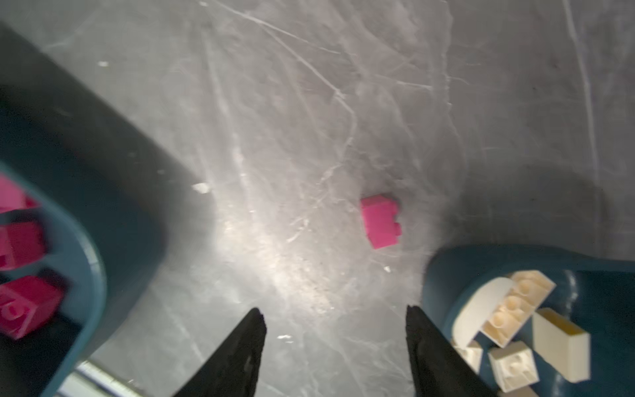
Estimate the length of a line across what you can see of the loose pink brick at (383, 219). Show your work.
True size ≈ 2.4 cm
Edge pixels: (363, 225), (396, 217)
Size in pixels = √((396 − 363)² + (225 − 217)²) = 34 px
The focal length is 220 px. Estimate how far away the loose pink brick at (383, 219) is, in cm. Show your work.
Depth = focal length × true size ÷ size in pixels = 220 × 2.4 ÷ 34 = 15.5 cm
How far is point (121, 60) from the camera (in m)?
0.18
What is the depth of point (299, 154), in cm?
18.9
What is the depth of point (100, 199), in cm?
16.9
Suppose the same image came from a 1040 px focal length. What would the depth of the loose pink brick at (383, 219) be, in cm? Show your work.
Depth = focal length × true size ÷ size in pixels = 1040 × 2.4 ÷ 34 = 73.4 cm
